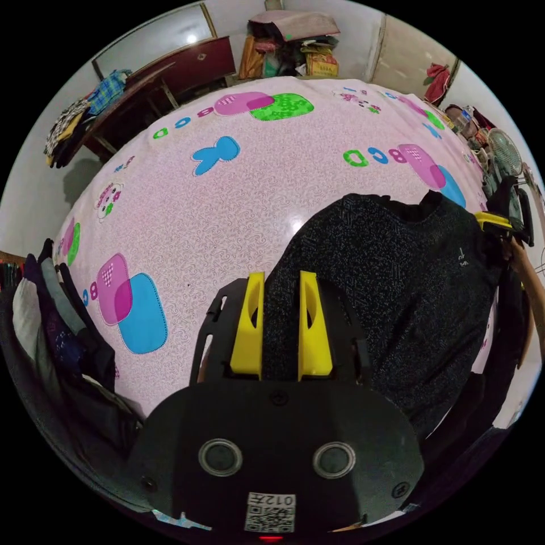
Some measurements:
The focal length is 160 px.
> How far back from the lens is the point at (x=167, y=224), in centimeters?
23.5 cm
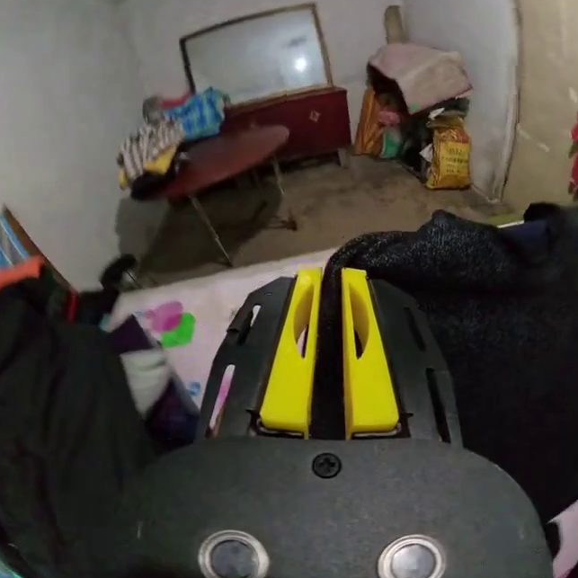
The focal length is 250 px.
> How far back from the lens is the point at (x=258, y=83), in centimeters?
273.2 cm
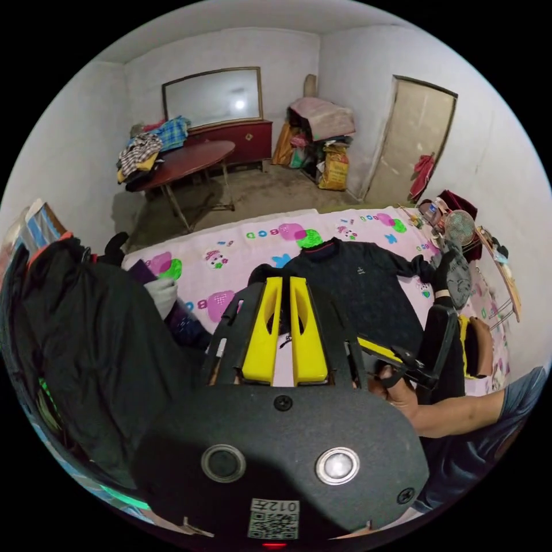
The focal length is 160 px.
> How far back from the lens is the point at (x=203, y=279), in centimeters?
75.4 cm
